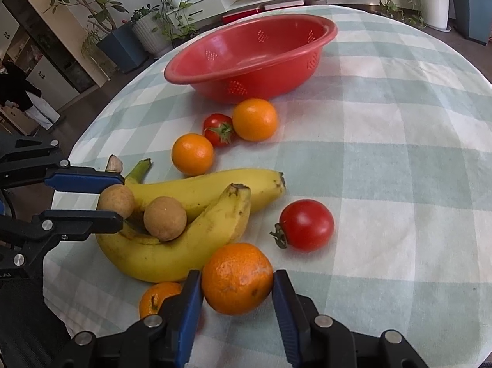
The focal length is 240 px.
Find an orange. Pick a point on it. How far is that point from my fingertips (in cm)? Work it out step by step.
Where the fingertips would meet: pixel (239, 281), depth: about 12.9 cm
Orange: pixel (236, 278), depth: about 10.5 cm
Ahead = object depth - fingertip depth = 10.5 - 12.9 = -2.4 cm
Right of the fingertips: about -0.1 cm
Down from the fingertips: about -0.8 cm
Total distance = sqrt(ahead^2 + right^2 + down^2) = sqrt((-2.4)^2 + (-0.1)^2 + (-0.8)^2) = 2.5 cm
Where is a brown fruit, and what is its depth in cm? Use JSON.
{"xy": [115, 201], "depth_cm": 14.1}
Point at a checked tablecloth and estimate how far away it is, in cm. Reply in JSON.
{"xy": [411, 179], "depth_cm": 13.5}
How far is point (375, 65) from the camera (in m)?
0.203
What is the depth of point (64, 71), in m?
2.109
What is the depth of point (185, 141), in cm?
19.0
